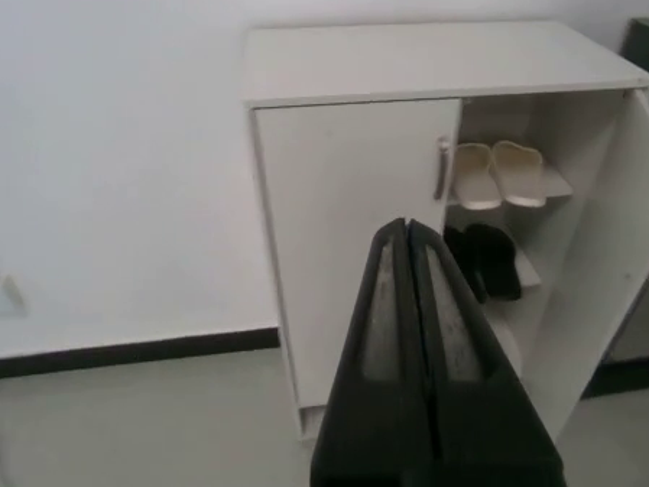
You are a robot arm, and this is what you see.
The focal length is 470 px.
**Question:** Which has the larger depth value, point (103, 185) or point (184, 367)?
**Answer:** point (184, 367)

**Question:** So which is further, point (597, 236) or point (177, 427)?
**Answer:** point (177, 427)

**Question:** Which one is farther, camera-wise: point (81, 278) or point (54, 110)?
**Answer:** point (81, 278)

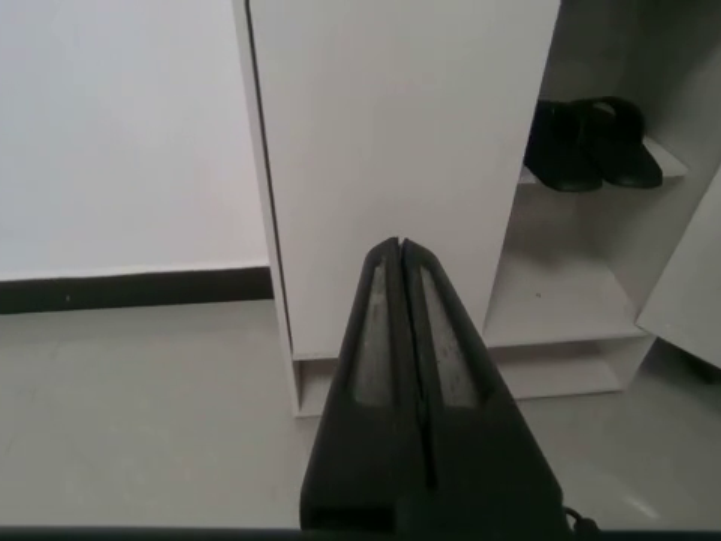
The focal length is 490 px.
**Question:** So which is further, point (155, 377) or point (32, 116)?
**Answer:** point (155, 377)

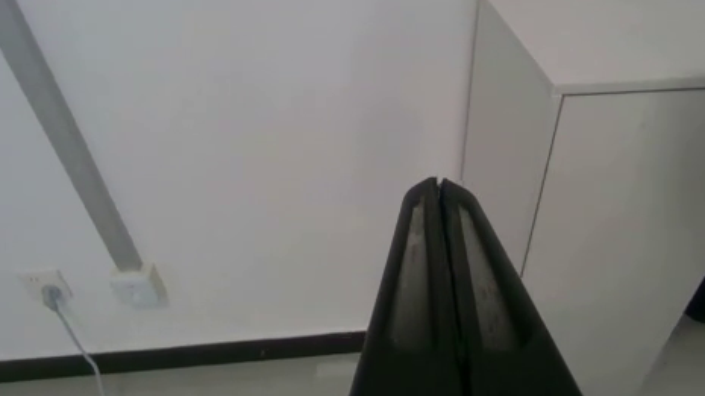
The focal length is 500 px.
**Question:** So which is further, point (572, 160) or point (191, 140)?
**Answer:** point (191, 140)

